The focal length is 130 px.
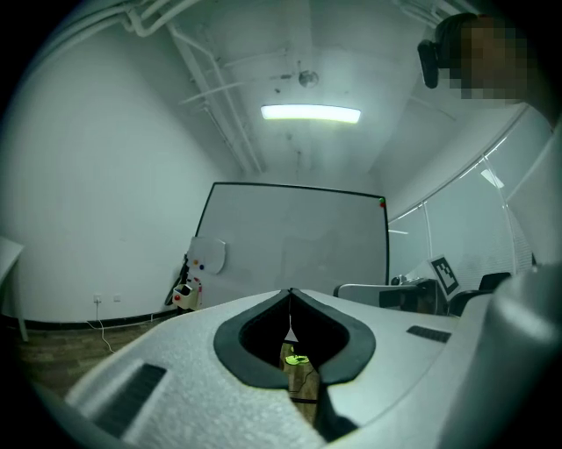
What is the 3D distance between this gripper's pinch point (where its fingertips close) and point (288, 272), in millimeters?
587

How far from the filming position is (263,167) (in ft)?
10.884

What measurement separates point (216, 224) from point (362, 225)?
0.885 metres

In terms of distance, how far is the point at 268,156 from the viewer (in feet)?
9.674

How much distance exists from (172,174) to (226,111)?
1.382m

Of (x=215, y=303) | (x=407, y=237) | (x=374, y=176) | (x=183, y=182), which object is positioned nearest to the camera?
(x=215, y=303)

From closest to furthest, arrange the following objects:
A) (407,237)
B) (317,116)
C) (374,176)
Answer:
(317,116)
(407,237)
(374,176)

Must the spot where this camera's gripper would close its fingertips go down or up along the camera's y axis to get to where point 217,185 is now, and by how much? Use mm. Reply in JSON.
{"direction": "up", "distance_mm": 341}

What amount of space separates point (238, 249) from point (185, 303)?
44.0cm

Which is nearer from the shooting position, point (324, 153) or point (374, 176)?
point (324, 153)

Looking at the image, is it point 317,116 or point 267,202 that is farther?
point 317,116

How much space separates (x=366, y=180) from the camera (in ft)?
9.962

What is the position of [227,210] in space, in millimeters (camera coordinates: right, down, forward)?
(-358, -88, 817)

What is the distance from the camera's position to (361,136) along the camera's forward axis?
200.0 centimetres

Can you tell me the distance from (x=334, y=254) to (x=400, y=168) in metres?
3.208

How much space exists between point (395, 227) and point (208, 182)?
424.8 centimetres

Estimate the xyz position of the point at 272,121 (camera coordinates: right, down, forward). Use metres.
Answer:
(-0.197, -1.887, 2.063)

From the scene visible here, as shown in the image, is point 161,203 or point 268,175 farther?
point 268,175

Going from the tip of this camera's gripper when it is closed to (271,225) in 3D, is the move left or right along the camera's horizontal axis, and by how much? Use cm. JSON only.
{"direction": "left", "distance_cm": 7.5}

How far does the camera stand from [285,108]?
126.0 cm

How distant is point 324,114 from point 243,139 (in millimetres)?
1756

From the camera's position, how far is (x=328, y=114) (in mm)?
1252

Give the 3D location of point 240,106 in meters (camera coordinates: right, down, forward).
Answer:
(-0.750, -2.055, 1.795)

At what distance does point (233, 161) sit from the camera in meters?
2.960

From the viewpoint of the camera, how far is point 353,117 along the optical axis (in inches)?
47.26

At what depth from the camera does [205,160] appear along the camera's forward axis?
207.9cm

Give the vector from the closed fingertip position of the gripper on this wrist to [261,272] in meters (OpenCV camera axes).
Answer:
(-0.126, 0.201, 0.567)
